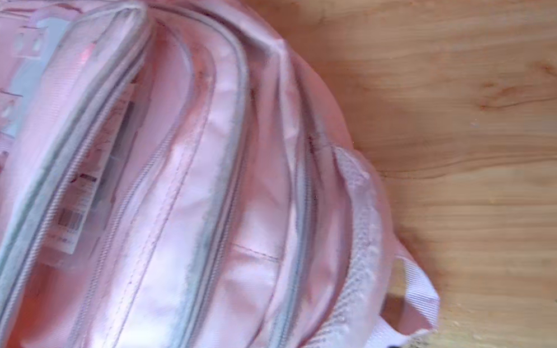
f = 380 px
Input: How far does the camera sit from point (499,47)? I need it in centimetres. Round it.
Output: About 29 cm from the camera.
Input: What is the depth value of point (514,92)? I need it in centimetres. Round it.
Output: 28 cm.
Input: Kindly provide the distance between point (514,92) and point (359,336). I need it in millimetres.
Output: Approximately 190 mm.
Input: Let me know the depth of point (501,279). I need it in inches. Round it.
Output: It's roughly 10 in from the lens.
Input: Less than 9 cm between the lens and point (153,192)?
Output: no
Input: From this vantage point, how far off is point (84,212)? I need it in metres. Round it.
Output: It's about 0.21 m away.
